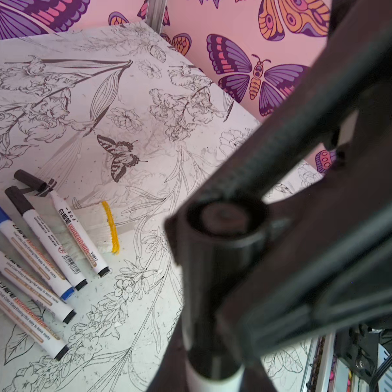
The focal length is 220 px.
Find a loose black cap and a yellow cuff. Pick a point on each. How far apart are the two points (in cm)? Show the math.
Loose black cap: pixel (30, 181), depth ~ 28.1 cm
Yellow cuff: pixel (112, 227), depth ~ 29.3 cm
Gap in the image plane ~ 11.5 cm
Depth gap = 29.3 - 28.1 = 1.2 cm
Total distance = sqrt(gap in the image plane**2 + depth gap**2) = sqrt(11.5**2 + 1.2**2) = 11.6 cm
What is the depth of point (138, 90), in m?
0.461
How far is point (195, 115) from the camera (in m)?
0.495
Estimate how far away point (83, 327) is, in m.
0.239
